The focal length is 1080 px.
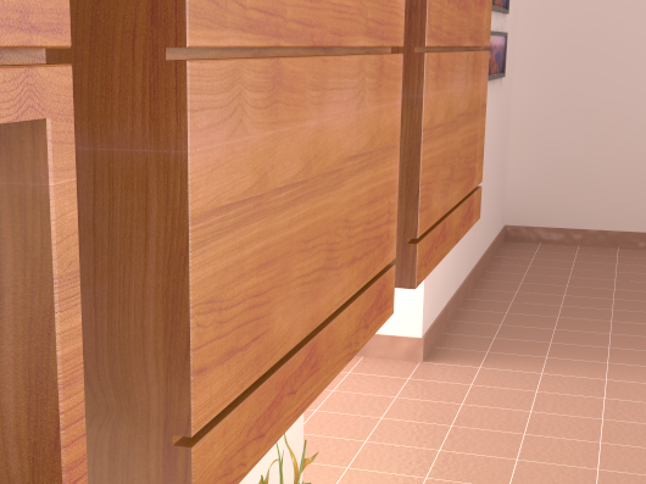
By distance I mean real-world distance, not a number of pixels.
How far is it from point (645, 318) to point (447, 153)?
321 cm

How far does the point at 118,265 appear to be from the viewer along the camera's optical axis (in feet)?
3.11

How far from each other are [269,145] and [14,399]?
48cm

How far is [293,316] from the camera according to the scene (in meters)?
1.24

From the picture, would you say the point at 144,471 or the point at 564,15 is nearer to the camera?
the point at 144,471

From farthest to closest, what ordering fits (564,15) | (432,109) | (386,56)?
(564,15) > (432,109) > (386,56)

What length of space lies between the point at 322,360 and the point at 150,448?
1.47ft

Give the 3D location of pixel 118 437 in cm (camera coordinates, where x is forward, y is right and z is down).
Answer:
(98, -19, 18)

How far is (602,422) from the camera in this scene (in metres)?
3.71

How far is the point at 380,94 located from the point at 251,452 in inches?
26.6

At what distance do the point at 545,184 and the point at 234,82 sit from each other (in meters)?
6.29

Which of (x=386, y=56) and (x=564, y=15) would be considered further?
(x=564, y=15)

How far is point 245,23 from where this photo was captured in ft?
3.38

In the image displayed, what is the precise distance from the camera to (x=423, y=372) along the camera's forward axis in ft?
13.9

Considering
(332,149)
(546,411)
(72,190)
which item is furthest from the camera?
(546,411)

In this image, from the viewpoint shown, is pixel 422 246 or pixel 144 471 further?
pixel 422 246

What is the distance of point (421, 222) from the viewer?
2.02 meters

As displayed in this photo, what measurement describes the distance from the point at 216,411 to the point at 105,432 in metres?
0.11

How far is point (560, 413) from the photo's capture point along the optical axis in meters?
3.79

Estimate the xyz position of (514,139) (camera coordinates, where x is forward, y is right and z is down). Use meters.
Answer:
(7.12, 1.22, -0.65)

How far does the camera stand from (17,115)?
25.4 inches

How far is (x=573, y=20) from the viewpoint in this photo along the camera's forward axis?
6.92 m

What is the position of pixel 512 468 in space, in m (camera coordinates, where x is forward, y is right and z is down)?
(3.27, 0.57, 0.68)
